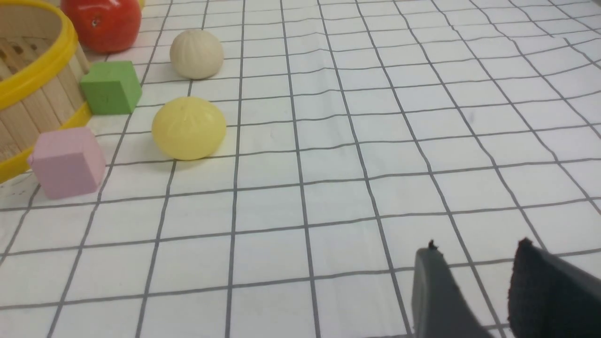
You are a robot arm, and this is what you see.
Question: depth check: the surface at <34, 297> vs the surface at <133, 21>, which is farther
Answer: The surface at <133, 21>.

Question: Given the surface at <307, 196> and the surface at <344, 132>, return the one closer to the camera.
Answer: The surface at <307, 196>.

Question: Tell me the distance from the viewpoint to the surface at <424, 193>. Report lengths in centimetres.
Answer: 30.5 centimeters.

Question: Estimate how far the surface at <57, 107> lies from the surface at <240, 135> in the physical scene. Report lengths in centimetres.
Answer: 14.6 centimeters.

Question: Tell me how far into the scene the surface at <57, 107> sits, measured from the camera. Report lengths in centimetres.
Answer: 34.3 centimeters.

